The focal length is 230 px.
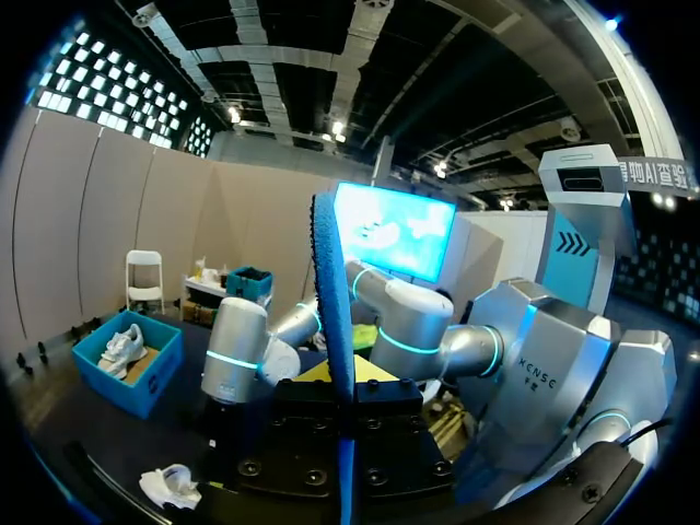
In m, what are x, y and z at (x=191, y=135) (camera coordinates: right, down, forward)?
(-4.674, -3.980, 4.894)

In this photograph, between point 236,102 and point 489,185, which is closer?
point 236,102

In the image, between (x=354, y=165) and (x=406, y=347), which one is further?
(x=354, y=165)

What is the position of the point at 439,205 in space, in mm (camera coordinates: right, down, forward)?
(715, -494, 1672)

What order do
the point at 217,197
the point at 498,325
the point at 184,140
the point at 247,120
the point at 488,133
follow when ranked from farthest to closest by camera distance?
1. the point at 247,120
2. the point at 184,140
3. the point at 488,133
4. the point at 217,197
5. the point at 498,325

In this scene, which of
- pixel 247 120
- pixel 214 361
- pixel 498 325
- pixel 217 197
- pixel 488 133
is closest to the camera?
pixel 214 361

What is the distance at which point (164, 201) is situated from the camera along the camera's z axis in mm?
1868

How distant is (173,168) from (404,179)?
654.4 cm

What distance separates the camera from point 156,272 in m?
1.92

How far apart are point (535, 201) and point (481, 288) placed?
552.8 centimetres

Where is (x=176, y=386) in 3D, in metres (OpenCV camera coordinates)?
(-0.588, 0.407, 0.552)

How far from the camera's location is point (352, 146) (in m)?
6.46

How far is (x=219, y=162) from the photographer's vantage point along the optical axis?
226.1 cm

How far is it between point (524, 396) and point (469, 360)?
0.15 meters

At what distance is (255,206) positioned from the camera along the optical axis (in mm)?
2330

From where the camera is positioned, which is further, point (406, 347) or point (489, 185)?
point (489, 185)

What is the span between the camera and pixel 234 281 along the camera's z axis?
5.475ft

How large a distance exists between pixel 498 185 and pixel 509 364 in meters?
7.34

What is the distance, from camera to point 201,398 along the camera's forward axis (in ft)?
1.85

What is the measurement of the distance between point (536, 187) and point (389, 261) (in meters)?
6.59

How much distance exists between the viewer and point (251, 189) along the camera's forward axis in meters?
2.30

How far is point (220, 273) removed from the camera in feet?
6.28

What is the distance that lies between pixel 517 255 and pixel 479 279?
0.62 m
